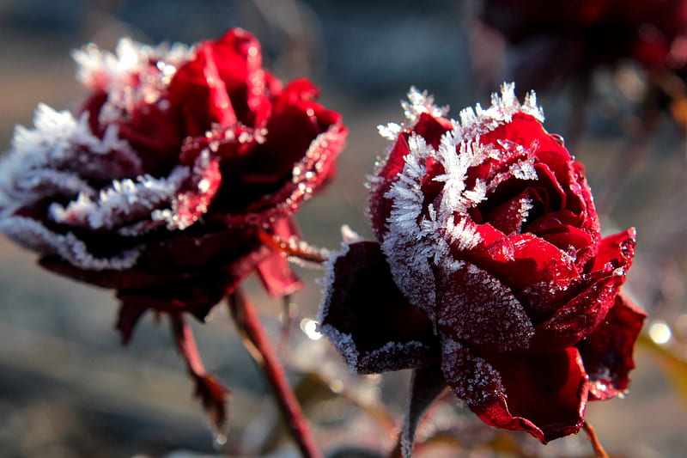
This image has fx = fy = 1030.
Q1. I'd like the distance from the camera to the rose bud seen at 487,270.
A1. 7 inches.

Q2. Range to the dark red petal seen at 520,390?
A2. 7 inches.

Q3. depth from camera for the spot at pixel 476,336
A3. 7 inches.

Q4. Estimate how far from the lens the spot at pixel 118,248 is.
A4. 8 inches.

